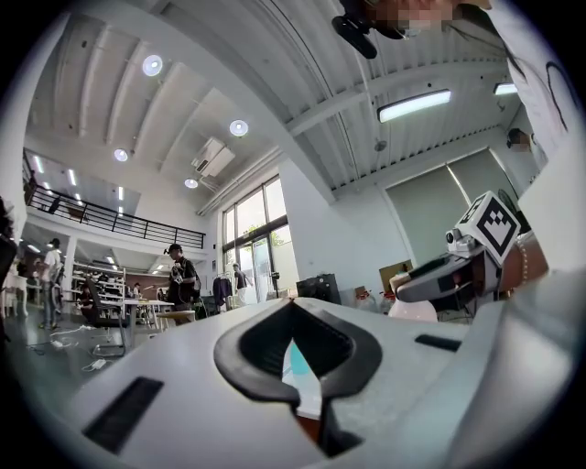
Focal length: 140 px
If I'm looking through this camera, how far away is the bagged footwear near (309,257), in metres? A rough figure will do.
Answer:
Not in the image
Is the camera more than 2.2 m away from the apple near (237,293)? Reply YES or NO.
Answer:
Not in the image
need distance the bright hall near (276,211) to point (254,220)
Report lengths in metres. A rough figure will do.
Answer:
1.1
